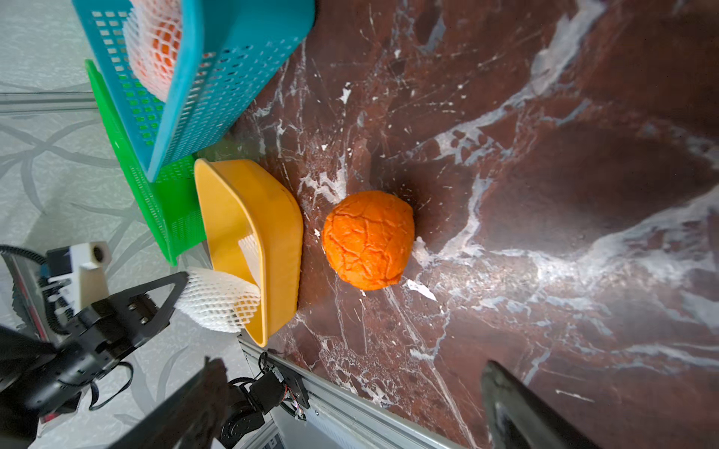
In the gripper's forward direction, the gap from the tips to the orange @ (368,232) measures 3.1 in.
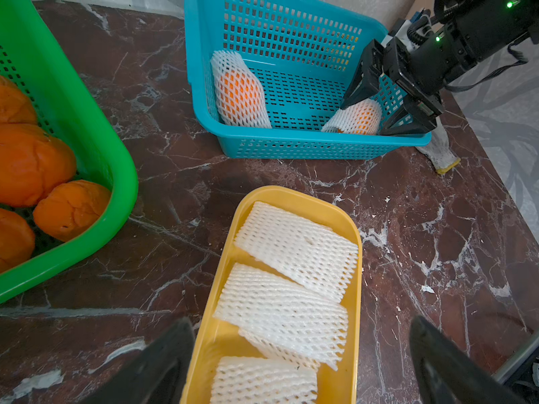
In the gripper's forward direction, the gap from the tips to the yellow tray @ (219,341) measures 3.8 in.
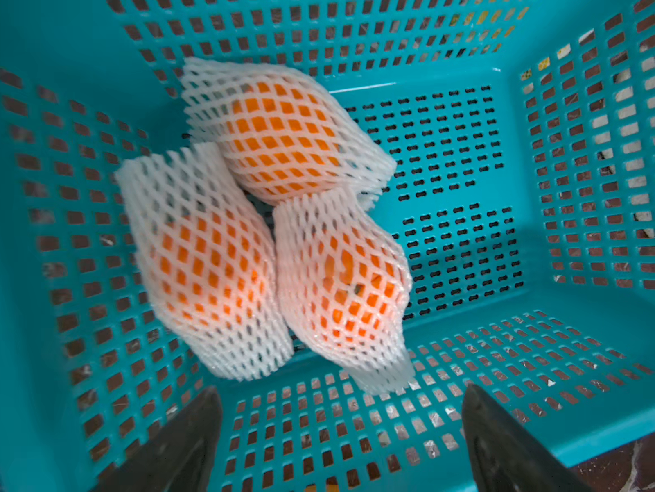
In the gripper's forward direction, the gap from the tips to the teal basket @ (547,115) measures 6.8 in.
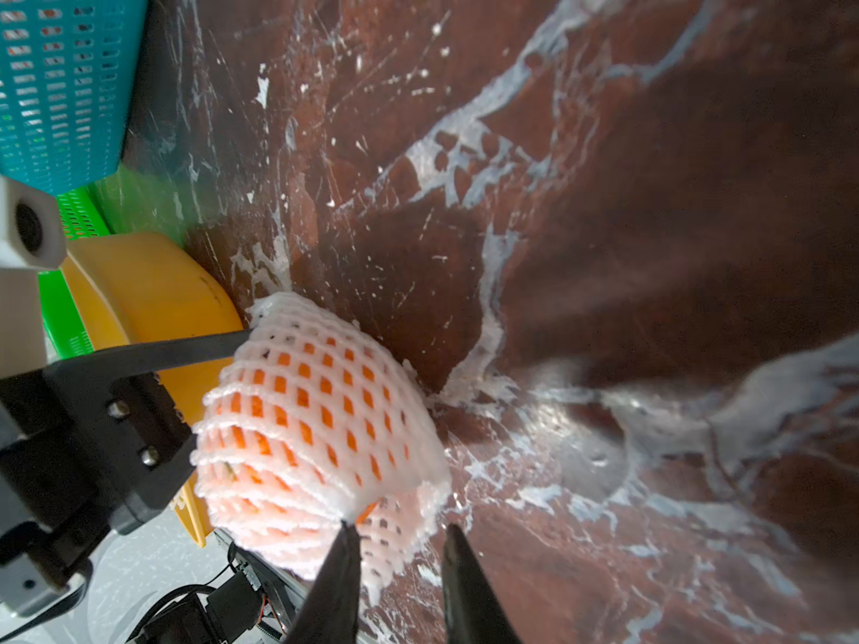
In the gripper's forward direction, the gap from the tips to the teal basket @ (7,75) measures 5.8 in.
